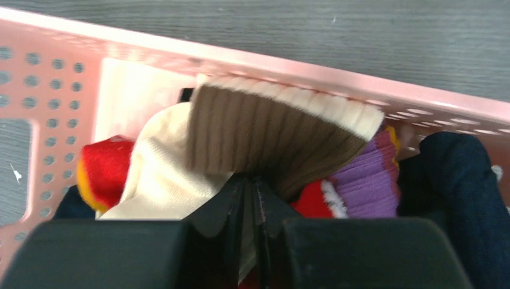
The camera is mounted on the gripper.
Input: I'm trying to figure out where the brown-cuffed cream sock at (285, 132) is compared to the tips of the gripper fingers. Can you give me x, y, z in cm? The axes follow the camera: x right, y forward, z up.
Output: 1.7, -4.0, 2.4
